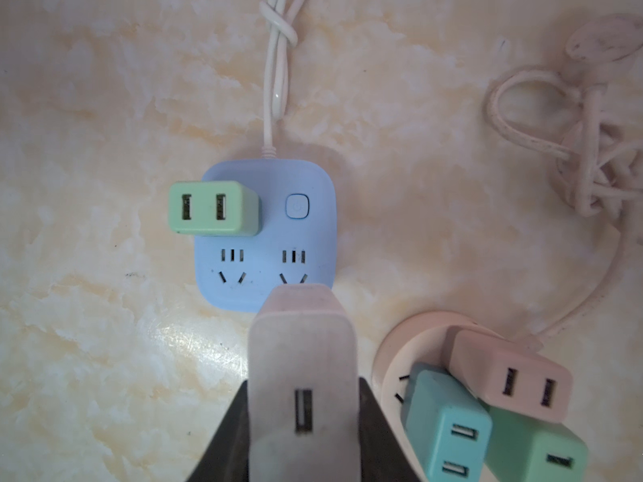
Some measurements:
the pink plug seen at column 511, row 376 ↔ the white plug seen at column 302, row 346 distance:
12.2 centimetres
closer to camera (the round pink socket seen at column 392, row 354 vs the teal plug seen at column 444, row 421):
the teal plug
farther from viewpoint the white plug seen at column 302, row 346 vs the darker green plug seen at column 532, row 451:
the darker green plug
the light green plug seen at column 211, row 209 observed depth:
13.5 centimetres
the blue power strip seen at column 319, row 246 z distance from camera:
18.0 centimetres
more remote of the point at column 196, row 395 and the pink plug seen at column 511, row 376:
the point at column 196, row 395
